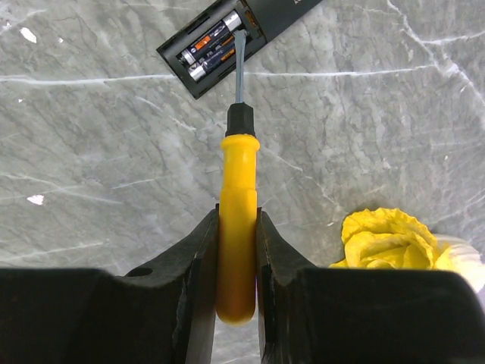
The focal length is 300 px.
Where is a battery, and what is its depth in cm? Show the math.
Location: (229, 23)
Endpoints: (182, 62), (238, 15)
Span in the image = sqrt((238 - 182)^2 + (62 - 15)^2) = 73 px
Actual span: about 4.5 cm
Depth = focal length * actual span / span in the image = 300 * 4.5 / 73 = 18.5 cm
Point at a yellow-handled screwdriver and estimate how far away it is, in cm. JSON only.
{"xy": [238, 204], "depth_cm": 12.3}
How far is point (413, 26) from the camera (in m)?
0.240
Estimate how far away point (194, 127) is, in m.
0.221
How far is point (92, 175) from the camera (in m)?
0.212
